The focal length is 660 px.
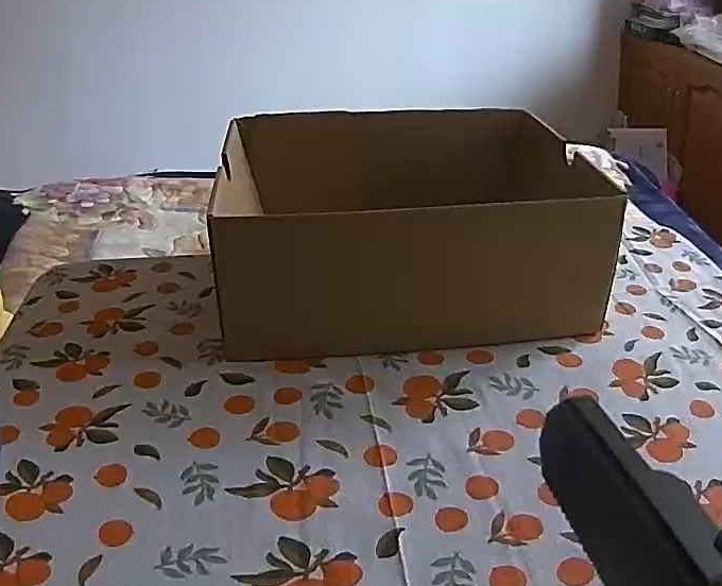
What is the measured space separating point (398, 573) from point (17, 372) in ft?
1.065

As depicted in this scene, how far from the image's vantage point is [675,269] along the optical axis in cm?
60.2

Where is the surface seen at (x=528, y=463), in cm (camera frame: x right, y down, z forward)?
(10.7, 10.9, 39.6)

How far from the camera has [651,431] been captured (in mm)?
413

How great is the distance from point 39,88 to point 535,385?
2.140 m

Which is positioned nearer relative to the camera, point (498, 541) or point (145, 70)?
point (498, 541)

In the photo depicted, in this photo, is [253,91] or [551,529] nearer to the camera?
[551,529]

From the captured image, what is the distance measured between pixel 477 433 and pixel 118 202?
3.673 feet

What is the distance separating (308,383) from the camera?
1.523 feet

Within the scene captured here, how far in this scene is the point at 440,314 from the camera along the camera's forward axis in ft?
1.576

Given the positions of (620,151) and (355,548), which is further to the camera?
(620,151)

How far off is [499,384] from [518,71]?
6.722ft

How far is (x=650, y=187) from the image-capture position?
1.426 m

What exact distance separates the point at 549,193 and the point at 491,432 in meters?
0.256

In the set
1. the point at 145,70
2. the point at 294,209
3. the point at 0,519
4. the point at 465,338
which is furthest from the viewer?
the point at 145,70

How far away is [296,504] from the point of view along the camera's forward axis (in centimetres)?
36.7

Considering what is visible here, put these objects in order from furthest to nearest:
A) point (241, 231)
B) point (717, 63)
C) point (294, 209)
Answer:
point (717, 63) → point (294, 209) → point (241, 231)

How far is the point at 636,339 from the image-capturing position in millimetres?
504

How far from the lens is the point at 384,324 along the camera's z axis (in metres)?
0.479

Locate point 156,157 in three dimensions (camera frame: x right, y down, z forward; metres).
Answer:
(-0.729, -0.481, 2.219)

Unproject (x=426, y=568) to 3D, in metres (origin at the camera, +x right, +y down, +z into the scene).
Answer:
(0.038, 0.148, 0.329)

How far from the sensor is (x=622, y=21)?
7.218 ft

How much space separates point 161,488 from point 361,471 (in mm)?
121
